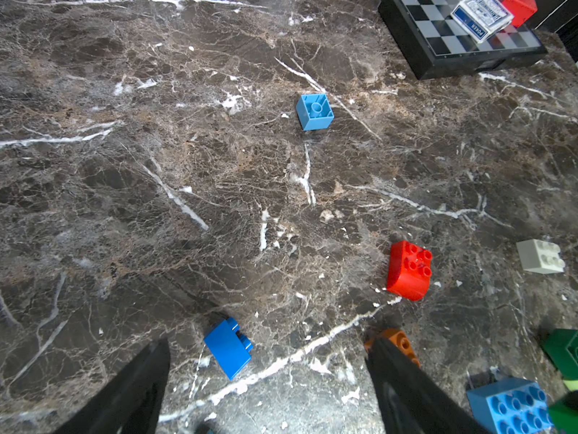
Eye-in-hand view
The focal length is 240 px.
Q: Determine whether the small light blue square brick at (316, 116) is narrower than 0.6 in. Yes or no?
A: no
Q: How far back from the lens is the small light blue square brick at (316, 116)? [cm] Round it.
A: 28
